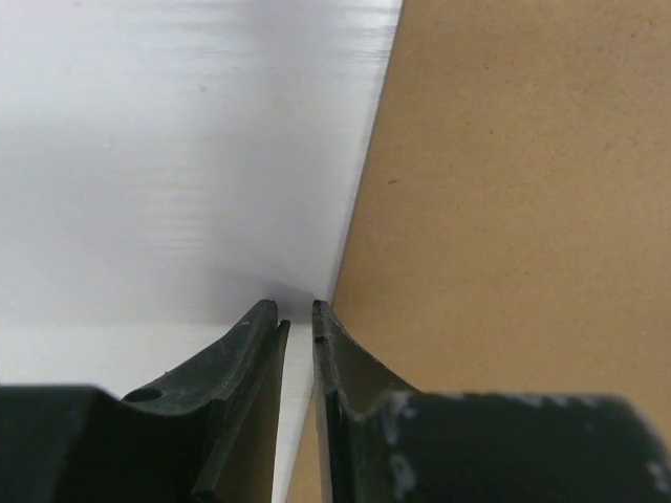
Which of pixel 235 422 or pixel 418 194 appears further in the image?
pixel 418 194

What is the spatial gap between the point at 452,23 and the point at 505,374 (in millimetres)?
121

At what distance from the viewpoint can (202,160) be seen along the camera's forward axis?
0.414ft

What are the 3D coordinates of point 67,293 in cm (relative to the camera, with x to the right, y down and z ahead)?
(-8.7, 1.4, 14.2)

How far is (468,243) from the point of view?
14.3 centimetres

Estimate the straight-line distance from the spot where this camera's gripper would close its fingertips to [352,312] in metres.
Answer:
0.020

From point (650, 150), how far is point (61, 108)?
16.3 cm

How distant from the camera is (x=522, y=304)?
0.510 ft

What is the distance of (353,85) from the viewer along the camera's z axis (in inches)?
4.75

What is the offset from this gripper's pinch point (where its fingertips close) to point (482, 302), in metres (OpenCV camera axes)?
(0.062, -0.002, 0.005)

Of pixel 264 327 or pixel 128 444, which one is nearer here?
pixel 128 444

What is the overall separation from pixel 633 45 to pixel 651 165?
0.035 meters

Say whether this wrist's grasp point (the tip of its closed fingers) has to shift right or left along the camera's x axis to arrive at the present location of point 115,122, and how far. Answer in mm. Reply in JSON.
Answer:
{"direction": "left", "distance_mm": 46}

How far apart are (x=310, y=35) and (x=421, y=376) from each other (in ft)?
0.393

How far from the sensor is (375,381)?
8.1cm

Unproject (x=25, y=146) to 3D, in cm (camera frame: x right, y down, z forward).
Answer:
(-8.6, -2.9, 12.0)

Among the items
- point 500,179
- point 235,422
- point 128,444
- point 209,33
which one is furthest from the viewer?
point 500,179

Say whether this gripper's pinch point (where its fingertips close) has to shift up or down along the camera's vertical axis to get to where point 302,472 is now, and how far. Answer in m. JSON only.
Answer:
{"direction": "down", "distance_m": 0.074}

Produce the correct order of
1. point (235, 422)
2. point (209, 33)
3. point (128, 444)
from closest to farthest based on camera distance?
point (128, 444) < point (235, 422) < point (209, 33)

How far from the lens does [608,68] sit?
122mm

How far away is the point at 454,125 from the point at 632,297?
90 mm

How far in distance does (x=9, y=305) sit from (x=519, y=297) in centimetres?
16.9

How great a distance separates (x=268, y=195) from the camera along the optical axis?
13.2cm

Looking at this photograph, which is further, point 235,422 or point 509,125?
point 509,125

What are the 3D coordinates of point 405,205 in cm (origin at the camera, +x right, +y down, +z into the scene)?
(2.0, -1.3, 13.6)

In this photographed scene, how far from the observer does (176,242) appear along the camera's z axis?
0.137m

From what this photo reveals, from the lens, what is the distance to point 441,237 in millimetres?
141
